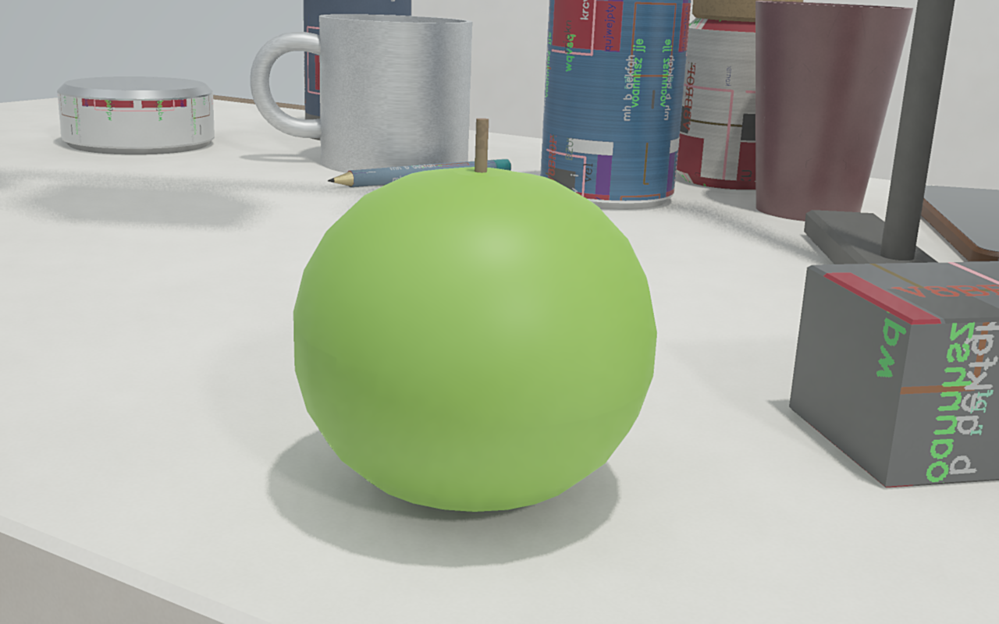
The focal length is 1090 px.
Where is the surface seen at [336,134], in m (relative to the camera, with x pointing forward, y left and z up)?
(0.570, 0.085, 0.093)

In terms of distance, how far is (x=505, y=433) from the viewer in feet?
0.618

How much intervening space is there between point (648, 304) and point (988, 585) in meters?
0.081

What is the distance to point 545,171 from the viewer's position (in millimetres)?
522

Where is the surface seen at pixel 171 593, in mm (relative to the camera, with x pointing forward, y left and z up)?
(189, 57, -49)

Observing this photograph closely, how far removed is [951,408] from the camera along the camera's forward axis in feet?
0.766

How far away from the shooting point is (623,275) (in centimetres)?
20.0

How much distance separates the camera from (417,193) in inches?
7.87

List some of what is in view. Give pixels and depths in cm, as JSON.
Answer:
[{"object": "cup", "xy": [821, 101], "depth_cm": 47.9}, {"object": "can", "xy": [136, 115], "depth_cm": 59.0}]

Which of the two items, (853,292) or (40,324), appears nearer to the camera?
(853,292)

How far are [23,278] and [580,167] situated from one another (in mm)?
248

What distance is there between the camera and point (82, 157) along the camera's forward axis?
58.4 cm

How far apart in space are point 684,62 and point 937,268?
261mm

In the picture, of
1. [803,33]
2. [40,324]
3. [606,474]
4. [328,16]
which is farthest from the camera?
[328,16]

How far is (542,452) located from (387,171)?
1.203ft

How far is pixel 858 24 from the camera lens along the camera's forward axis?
0.464 metres

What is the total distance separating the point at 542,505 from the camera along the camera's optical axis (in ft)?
0.731

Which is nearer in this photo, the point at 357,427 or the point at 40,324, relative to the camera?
the point at 357,427
